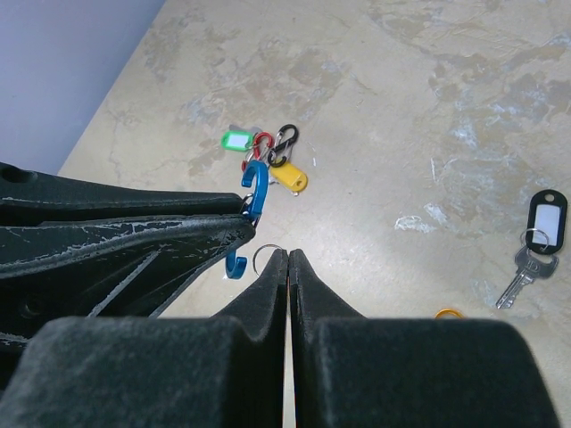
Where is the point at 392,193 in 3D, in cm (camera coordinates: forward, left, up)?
(31.0, -8.9, 2.2)

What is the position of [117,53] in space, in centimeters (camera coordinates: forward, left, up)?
(59.1, 29.7, 28.3)

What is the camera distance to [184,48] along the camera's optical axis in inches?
20.21

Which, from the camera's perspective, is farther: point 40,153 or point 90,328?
point 40,153

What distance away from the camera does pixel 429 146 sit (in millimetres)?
305

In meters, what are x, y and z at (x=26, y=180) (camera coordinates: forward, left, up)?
(0.116, 0.089, 0.013)

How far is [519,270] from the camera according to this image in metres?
0.251

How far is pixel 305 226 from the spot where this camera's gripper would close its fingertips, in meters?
0.193

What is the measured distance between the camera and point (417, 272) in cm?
28.4

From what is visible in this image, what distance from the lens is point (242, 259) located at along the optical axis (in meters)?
0.146

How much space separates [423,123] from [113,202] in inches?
10.83

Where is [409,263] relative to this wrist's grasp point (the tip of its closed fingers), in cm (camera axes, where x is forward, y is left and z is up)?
(13.9, -9.9, -2.1)

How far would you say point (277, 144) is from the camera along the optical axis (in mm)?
381

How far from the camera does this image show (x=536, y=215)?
252 mm

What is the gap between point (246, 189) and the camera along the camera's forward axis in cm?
38.7

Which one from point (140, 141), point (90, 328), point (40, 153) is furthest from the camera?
point (40, 153)

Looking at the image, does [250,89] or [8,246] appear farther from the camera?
[250,89]

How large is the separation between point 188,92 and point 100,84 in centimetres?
22.8

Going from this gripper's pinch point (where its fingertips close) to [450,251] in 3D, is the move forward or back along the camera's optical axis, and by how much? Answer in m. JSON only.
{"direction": "forward", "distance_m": 0.126}

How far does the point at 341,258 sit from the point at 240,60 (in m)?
0.295

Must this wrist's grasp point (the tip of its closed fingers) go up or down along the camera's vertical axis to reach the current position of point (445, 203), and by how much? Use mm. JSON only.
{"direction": "up", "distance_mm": 28}

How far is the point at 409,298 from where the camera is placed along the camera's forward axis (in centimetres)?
28.1

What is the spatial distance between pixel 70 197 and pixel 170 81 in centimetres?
44.7

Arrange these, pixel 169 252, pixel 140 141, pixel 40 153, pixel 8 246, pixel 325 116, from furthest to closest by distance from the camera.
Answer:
1. pixel 40 153
2. pixel 140 141
3. pixel 325 116
4. pixel 169 252
5. pixel 8 246

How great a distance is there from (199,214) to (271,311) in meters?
0.064

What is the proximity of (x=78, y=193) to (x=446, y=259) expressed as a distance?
25.4cm

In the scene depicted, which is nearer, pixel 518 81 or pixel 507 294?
pixel 507 294
